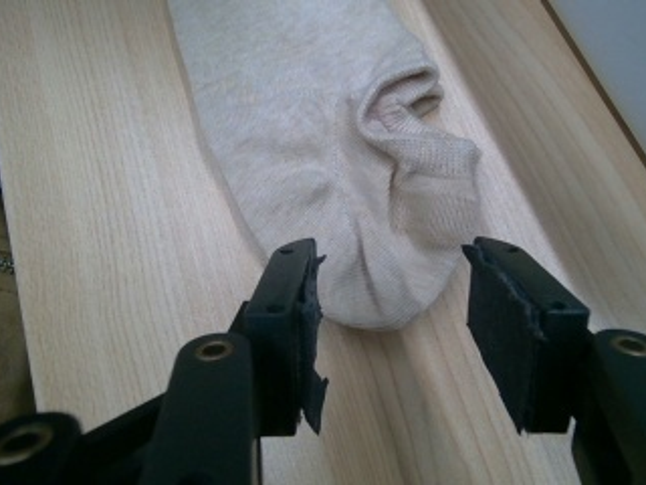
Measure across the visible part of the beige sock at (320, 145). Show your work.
True size ~ 8.4 cm
Endpoints: (231, 190), (438, 87)
Size in pixels = sqrt((438 - 231)**2 + (190 - 87)**2) = 231 px
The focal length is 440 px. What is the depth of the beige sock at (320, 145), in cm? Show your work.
Depth = focal length * true size / size in pixels = 440 * 8.4 / 231 = 16.0 cm
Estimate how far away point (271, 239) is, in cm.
15.0
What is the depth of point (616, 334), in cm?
6.8
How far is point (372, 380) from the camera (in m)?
0.139
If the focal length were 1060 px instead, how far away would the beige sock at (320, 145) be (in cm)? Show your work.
Depth = focal length * true size / size in pixels = 1060 * 8.4 / 231 = 38.5 cm
